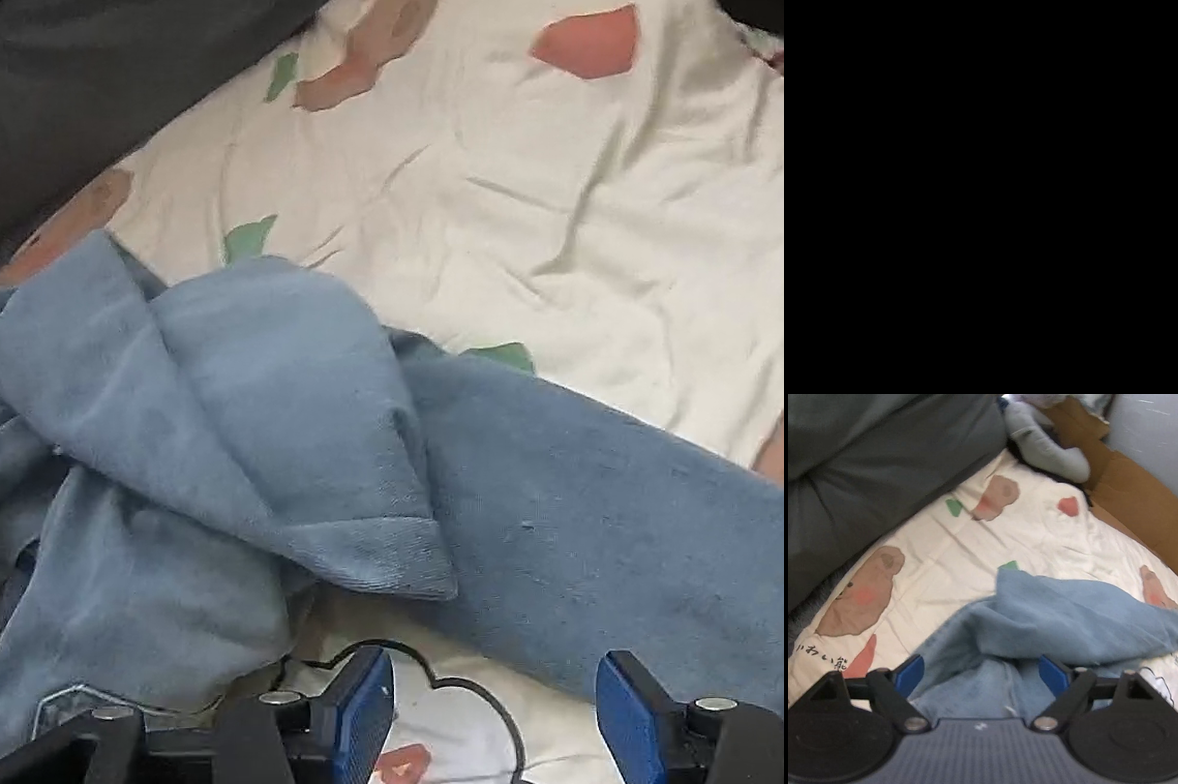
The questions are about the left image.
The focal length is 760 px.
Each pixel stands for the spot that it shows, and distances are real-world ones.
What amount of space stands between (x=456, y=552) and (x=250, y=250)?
280 millimetres

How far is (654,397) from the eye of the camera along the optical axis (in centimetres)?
38.0

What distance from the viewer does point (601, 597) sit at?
1.034 feet

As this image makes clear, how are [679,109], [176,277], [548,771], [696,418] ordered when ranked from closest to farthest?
[548,771]
[696,418]
[679,109]
[176,277]

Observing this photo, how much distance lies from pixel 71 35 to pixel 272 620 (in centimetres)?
53.8

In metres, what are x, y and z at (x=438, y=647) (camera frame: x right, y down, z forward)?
(0.020, 0.120, 0.353)

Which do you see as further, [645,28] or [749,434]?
[645,28]

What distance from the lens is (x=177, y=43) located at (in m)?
0.620

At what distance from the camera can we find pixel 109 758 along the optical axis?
0.078 meters

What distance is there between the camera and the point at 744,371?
1.204ft

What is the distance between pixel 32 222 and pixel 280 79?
281 millimetres

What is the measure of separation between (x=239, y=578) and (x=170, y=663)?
5.2 centimetres

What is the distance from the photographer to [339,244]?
0.503m

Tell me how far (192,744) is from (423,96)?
51.9 centimetres

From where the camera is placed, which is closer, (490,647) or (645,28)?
(490,647)

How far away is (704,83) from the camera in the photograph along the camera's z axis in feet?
1.508

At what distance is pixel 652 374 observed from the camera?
386 mm

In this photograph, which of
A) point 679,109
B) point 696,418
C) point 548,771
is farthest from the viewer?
point 679,109

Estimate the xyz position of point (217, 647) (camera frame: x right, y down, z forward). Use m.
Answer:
(-0.081, 0.112, 0.331)

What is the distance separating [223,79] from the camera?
0.660 m

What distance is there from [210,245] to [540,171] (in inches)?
9.41

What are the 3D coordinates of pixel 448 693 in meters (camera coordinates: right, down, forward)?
(0.024, 0.138, 0.339)

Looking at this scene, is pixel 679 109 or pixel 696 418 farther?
pixel 679 109
